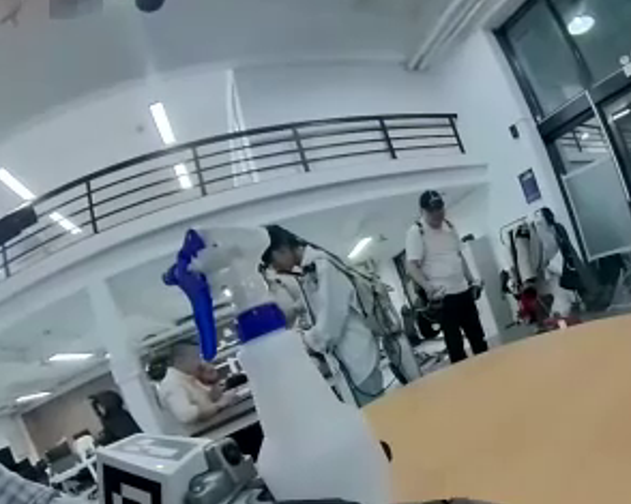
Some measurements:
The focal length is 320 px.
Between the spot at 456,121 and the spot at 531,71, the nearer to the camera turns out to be the spot at 531,71.
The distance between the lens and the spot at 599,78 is 247 cm.
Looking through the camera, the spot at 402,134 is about 405 cm away.
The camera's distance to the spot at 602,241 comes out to 270 cm.
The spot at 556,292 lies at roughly 279 cm from the camera.
